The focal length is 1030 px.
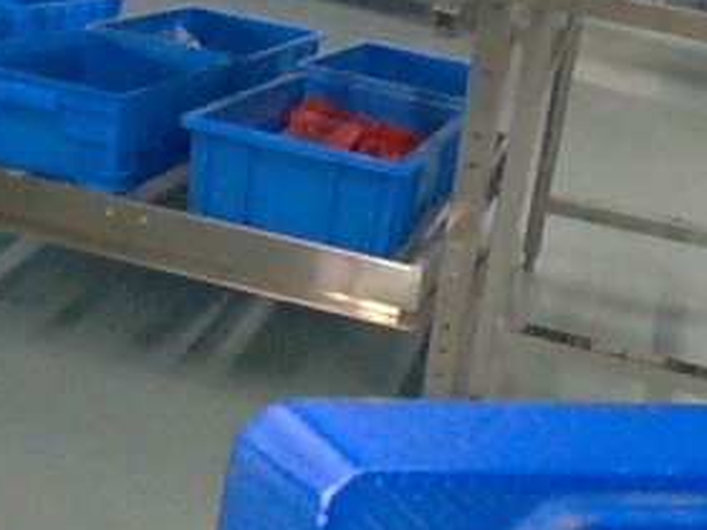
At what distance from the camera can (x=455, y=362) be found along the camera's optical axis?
5.709 ft

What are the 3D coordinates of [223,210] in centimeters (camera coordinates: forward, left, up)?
(160.9, 19.5, 8.2)

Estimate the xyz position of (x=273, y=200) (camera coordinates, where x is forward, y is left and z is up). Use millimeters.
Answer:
(1572, 116, 96)

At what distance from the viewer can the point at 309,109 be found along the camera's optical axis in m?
1.926

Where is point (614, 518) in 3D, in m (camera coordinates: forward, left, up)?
(0.056, -0.015, -0.014)

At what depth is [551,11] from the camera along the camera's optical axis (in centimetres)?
146.3

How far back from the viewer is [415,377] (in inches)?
75.25

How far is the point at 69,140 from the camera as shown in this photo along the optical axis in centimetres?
169.2

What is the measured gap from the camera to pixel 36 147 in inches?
67.55

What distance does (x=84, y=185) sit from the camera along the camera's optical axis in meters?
1.695

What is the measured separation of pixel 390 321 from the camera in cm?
156.5

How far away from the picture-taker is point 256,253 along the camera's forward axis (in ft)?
5.229
